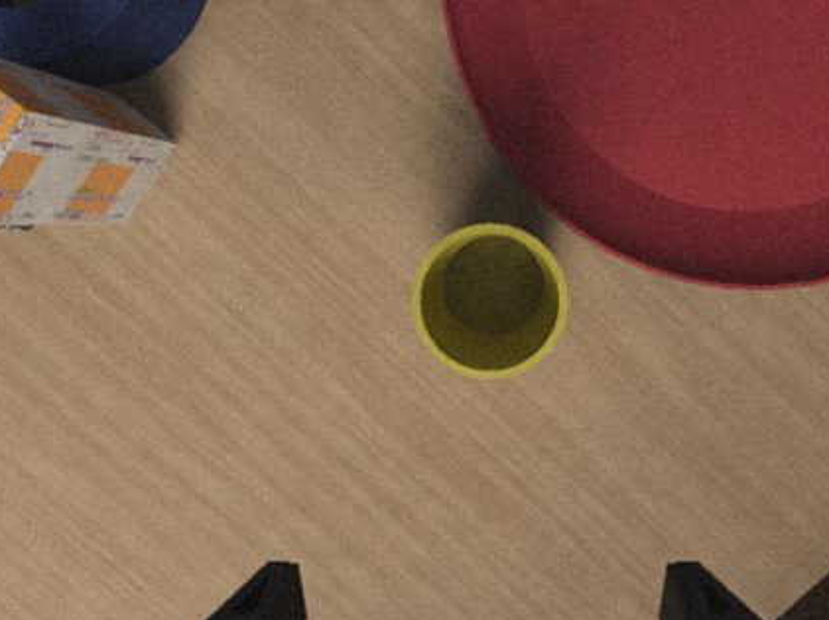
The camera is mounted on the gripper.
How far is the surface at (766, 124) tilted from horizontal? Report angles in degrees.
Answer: 0
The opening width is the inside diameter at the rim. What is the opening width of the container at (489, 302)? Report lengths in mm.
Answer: 46
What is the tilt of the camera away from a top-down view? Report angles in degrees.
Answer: 10
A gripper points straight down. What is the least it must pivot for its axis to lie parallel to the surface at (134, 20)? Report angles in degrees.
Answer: 0
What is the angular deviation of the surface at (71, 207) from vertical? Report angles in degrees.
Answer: 0
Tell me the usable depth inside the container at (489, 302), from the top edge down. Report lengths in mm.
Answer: 62
